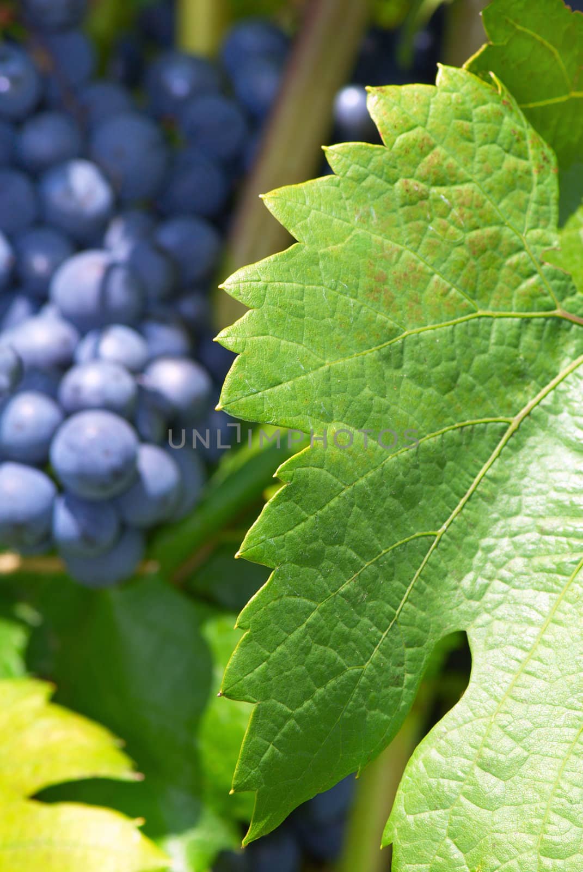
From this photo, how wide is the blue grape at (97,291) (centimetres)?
It's about 1.5 centimetres across.

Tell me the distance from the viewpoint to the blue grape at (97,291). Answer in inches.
The depth is 7.7 inches.

